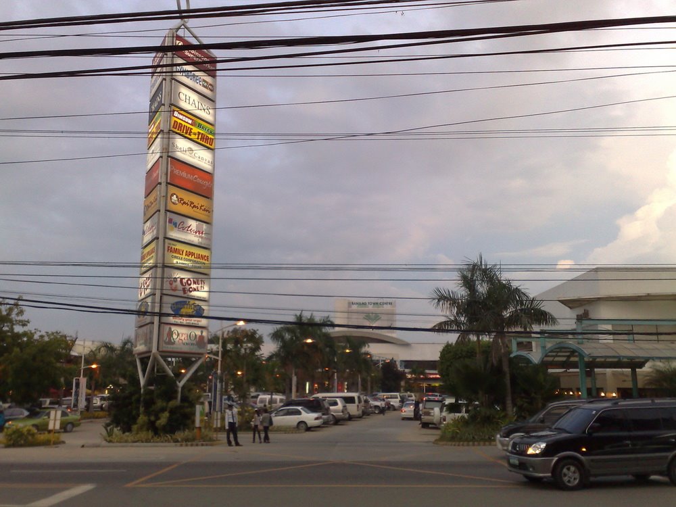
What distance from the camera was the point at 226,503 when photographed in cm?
1099

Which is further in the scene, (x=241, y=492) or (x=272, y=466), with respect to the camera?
(x=272, y=466)

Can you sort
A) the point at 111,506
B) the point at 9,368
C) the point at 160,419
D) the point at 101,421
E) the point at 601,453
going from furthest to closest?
the point at 101,421, the point at 9,368, the point at 160,419, the point at 601,453, the point at 111,506

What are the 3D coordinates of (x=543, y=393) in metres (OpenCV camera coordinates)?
(8.70, 5.93, 26.89)

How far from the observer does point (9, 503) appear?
11.0 meters

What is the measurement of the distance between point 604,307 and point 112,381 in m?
44.3

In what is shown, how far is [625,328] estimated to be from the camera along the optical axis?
41.6 m

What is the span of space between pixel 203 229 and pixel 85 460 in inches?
508

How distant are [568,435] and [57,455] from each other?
16970 mm

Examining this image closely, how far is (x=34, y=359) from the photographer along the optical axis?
39.2m

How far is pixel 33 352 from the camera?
1528 inches

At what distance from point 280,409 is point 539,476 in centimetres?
2640

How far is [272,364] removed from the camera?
5691cm

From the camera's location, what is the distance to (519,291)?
2702 cm

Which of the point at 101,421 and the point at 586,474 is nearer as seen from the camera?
the point at 586,474

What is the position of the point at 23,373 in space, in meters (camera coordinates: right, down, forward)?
(-19.10, 7.30, 38.72)

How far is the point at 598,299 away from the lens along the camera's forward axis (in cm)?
4541

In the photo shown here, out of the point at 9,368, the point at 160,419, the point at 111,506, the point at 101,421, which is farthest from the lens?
the point at 101,421

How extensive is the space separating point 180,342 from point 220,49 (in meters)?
20.7

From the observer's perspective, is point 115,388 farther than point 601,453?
Yes

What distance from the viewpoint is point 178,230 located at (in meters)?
29.1

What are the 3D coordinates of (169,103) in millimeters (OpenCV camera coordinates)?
(-7698, -6865, 29047)

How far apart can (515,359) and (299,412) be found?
43.6ft
